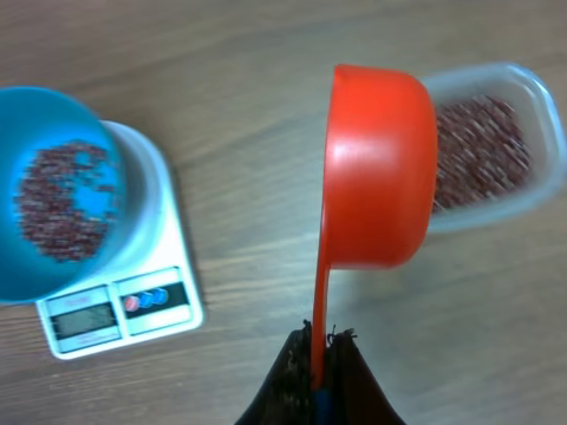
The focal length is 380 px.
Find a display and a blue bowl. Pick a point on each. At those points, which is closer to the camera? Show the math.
Display: pixel (90, 319), depth ~ 36.6 cm
Blue bowl: pixel (21, 119), depth ~ 32.2 cm
Comparison: 32.2 < 36.6
Closer: blue bowl
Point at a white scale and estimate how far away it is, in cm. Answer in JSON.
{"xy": [135, 305], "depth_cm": 36.4}
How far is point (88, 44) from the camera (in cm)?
40.6
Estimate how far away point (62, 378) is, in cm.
38.3
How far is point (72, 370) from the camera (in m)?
0.383
